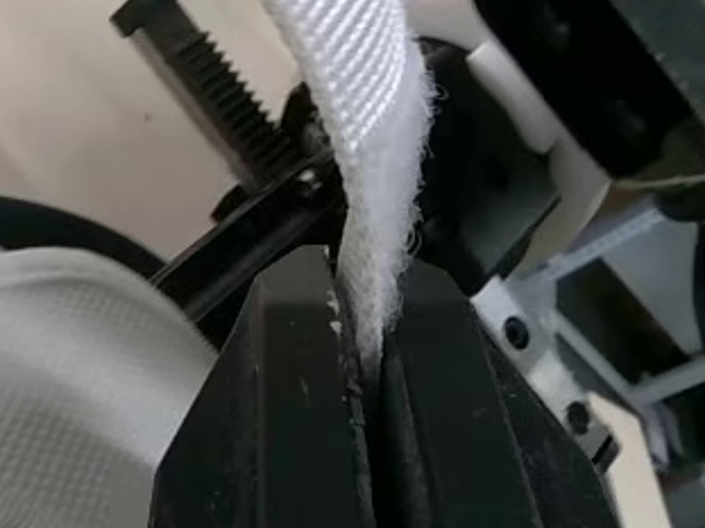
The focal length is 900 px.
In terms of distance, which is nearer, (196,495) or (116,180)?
(196,495)

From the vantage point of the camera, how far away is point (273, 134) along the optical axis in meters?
0.168

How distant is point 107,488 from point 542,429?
51 millimetres

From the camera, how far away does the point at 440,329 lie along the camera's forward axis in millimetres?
77

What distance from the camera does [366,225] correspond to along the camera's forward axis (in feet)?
0.249

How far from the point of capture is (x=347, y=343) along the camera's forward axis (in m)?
0.074

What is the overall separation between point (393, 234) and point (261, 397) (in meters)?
0.021

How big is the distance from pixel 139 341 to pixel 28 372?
1.6 cm

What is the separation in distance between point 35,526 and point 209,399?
0.033 metres

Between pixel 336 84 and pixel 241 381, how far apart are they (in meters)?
0.025

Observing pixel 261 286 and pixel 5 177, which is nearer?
pixel 261 286

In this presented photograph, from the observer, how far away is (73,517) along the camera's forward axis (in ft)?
0.306

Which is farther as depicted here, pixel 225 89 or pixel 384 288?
pixel 225 89

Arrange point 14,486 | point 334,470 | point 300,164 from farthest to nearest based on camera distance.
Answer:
1. point 300,164
2. point 14,486
3. point 334,470

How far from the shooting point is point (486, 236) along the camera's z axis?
0.484 feet

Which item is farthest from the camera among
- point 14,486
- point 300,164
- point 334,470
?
point 300,164

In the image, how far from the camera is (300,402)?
66 mm

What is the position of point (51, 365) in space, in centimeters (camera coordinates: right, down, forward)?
(-3.6, 1.2, 10.4)

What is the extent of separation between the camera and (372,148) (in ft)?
0.249

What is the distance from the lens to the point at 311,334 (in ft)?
0.239

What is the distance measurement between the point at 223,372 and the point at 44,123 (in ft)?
0.495

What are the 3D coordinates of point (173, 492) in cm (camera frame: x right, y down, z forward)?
(-1.3, 1.6, 6.4)

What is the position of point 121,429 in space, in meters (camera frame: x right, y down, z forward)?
(-0.027, 0.020, 0.105)
